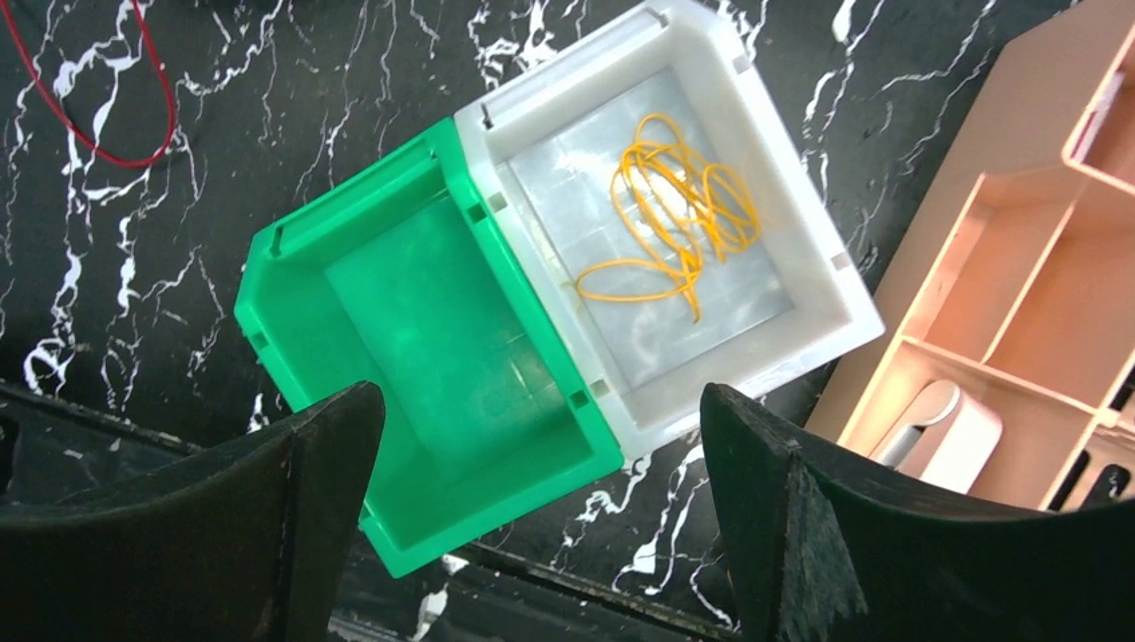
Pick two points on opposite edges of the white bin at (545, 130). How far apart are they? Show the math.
True span ≈ 18.0 cm
Edges: (573, 46), (757, 394)
Span in pixels = √((757 - 573)² + (394 - 46)²) = 394 px
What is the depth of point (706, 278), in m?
0.315
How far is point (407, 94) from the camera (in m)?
0.315
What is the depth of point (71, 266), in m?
0.338
